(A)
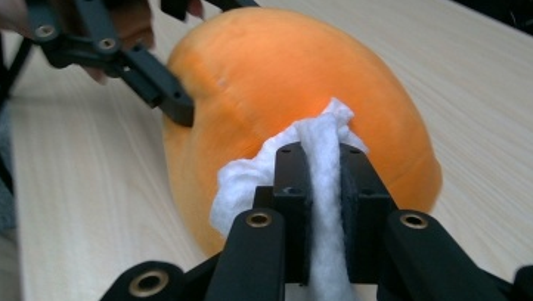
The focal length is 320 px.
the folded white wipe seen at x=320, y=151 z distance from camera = 0.092 m.
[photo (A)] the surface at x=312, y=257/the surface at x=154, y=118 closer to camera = The surface at x=312, y=257.
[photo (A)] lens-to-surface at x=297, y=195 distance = 0.072 m.
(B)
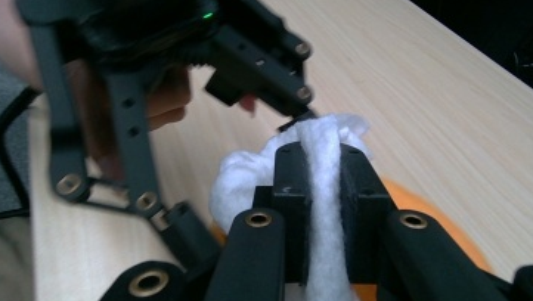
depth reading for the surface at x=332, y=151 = 0.091 m.
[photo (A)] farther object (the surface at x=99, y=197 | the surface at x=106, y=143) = The surface at x=106, y=143.
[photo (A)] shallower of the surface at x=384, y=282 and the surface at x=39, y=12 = The surface at x=384, y=282.
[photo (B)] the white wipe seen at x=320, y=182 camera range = 0.088 m.
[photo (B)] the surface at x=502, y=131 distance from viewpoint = 0.361 m.
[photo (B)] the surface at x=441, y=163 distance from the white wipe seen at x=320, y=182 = 0.272 m.
